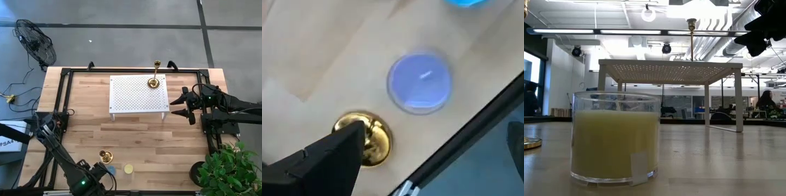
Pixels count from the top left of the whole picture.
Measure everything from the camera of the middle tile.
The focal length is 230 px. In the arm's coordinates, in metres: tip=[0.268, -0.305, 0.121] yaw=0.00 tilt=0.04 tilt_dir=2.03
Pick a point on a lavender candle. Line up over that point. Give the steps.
Lavender candle: at (420, 83)
Where the gripper would land: (429, 86)
Offset right in the image: about -0.007 m
Offset up in the image: about 0.003 m
Image right, in the arm's axes = (cos(yaw), sin(yaw)) = (cos(0.00), sin(0.00)) = (1.000, 0.000)
Image up, in the arm's axes = (-sin(yaw), cos(yaw)) = (0.000, 1.000)
Move = offset right * image right + offset up * image up = -0.007 * (1.000, 0.000) + 0.003 * (0.000, 1.000) = (-0.007, 0.003) m
Goal = tip + move = (0.268, -0.305) + (-0.007, 0.003) = (0.261, -0.302) m
Distance to move = sqrt((-0.007)^2 + 0.003^2) = 0.008 m
Lined up already (within 0.02 m)? 0.008 < 0.02, so yes
